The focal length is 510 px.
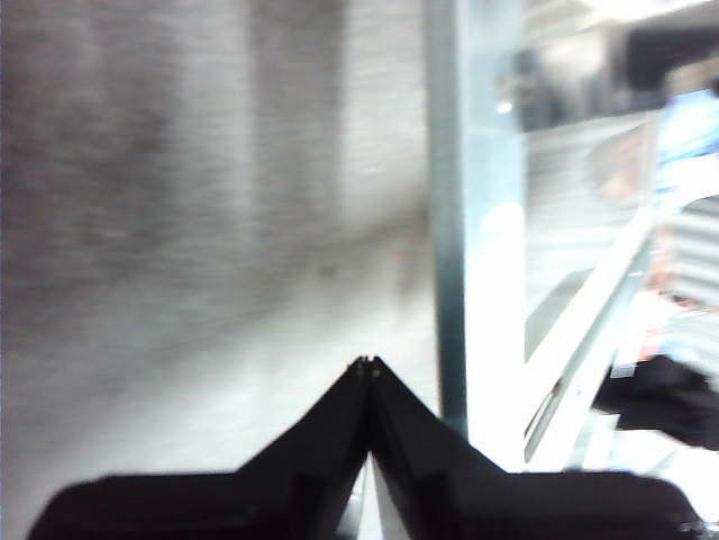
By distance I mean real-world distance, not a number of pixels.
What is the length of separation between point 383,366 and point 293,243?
46 millimetres

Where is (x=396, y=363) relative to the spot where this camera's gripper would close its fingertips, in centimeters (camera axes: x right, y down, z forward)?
(1.1, 1.0, 9.3)

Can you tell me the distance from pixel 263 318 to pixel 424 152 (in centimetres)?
9.1

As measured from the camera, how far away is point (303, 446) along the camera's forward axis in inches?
3.40

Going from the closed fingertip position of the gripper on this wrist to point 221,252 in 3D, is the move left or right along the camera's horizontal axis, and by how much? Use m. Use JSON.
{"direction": "left", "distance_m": 0.036}

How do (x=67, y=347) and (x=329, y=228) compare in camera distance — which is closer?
(x=67, y=347)

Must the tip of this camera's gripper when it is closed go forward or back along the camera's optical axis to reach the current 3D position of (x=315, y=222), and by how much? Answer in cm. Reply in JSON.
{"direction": "forward", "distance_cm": 2.8}

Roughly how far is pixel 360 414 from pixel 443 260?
0.130 ft

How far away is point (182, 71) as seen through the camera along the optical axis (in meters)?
0.102

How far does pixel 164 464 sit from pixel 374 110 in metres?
0.115

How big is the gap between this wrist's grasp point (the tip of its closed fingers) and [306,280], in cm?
4.6

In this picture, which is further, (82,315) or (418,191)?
(418,191)

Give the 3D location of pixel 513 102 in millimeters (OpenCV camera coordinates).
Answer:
(41, -47, 144)

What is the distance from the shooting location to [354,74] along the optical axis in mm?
147

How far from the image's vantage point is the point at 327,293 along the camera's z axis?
16.3 centimetres

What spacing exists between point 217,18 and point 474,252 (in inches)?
2.93

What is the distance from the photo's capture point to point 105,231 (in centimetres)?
9.6

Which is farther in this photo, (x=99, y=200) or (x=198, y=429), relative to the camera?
(x=198, y=429)

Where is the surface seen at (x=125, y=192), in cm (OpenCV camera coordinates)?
(-4.7, -1.5, 9.8)

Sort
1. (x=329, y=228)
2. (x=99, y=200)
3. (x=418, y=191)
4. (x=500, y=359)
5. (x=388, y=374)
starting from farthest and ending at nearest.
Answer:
(x=418, y=191) > (x=329, y=228) > (x=500, y=359) > (x=388, y=374) > (x=99, y=200)

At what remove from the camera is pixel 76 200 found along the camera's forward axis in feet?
0.299

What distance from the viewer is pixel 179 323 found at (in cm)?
11.8

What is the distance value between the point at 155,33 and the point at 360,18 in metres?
0.066

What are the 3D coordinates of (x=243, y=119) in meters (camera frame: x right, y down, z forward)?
(-0.029, -0.035, 0.118)

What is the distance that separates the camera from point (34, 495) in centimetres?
9.6

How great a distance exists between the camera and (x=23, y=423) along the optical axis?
0.300 feet

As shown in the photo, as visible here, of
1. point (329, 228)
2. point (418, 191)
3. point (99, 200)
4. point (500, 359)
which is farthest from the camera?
point (418, 191)
